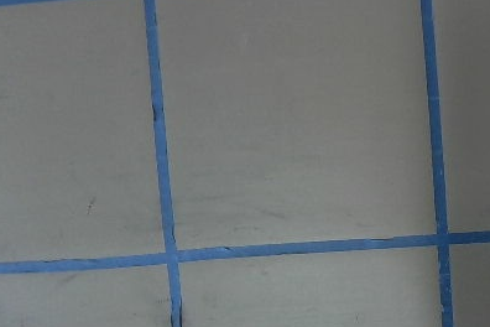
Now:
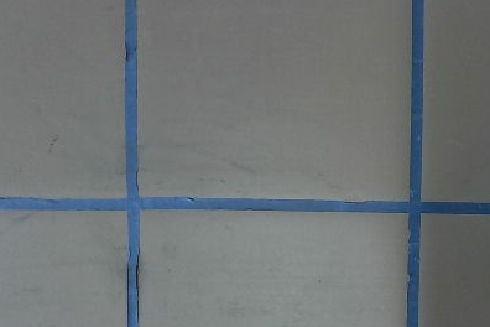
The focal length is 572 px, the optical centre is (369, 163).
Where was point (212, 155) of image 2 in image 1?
[243, 204]
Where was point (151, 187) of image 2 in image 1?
[188, 240]
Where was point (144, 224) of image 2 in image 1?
[183, 276]
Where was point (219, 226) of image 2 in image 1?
[256, 271]
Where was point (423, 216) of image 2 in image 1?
[451, 247]
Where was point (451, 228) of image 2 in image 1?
[479, 256]
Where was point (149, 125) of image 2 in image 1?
[181, 181]
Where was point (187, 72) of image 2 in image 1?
[213, 127]
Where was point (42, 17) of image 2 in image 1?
[71, 86]
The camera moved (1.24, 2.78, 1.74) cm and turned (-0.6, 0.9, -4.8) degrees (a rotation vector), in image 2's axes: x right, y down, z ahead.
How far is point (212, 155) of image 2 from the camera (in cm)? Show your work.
Match in image 1: (243, 204)
Lens distortion: small
Corrected for the turn = (243, 204) rotated by (0.6, -0.9, 4.8) degrees = (231, 187)
Parallax in y = 187 − 155 = 32 px
Pixels from centre = 187 − 163 = 24 px
Depth = (focal length × move down − pixels from centre × move ahead) / parallax = (572 × 2.78 − 24 × 1.74) / 32 = (1590.16 − 41.76) / 32 = 1548.4 / 32 = 48.4 cm
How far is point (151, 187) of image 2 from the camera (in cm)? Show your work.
Match in image 1: (188, 240)
Lens distortion: small
Corrected for the turn = (188, 240) rotated by (0.6, -0.9, 4.8) degrees = (173, 218)
Parallax in y = 218 − 187 = 31 px
Pixels from centre = 218 − 163 = 55 px
Depth = (focal length × move down − pixels from centre × move ahead) / parallax = (572 × 2.78 − 55 × 1.74) / 31 = (1590.16 − 95.7) / 31 = 1494.46 / 31 = 48.2 cm
